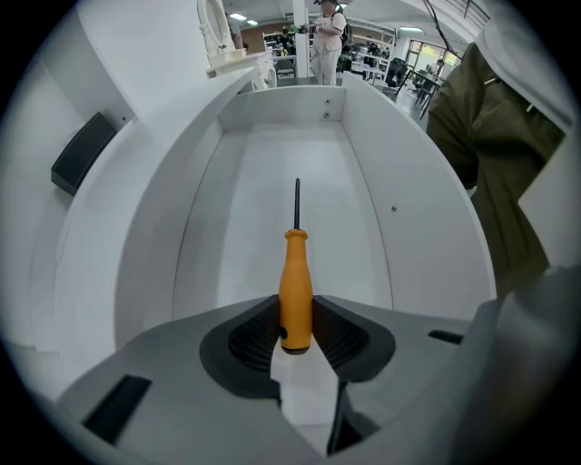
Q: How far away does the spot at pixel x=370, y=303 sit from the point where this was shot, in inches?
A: 5.1 in
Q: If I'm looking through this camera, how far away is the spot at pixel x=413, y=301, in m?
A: 0.096 m
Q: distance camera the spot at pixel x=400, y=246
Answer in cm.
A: 12.2 cm
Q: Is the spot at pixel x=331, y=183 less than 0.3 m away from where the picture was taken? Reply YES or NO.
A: YES
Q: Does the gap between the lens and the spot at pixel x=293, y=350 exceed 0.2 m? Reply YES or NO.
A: NO
